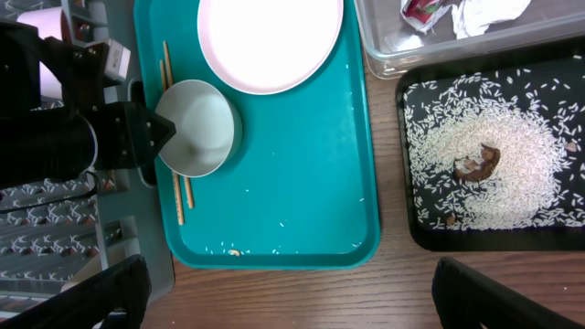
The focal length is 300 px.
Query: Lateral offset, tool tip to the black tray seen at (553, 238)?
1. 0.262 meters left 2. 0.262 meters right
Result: 2.
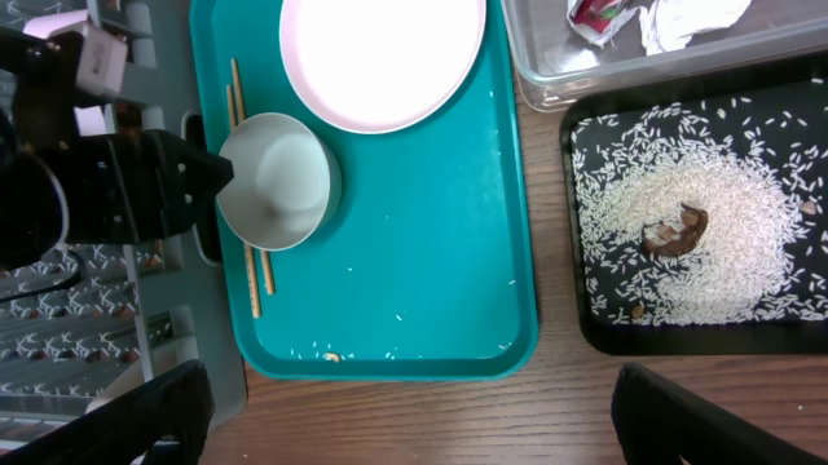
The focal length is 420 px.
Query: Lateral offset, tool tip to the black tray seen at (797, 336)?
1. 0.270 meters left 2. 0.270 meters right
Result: 2.
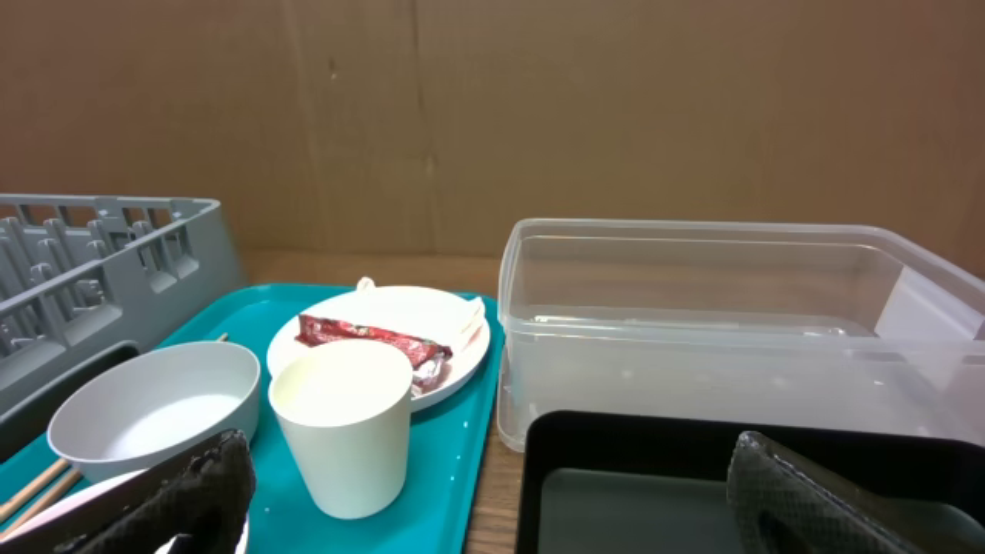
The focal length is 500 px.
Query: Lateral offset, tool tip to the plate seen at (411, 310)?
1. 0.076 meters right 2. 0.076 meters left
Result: 2.
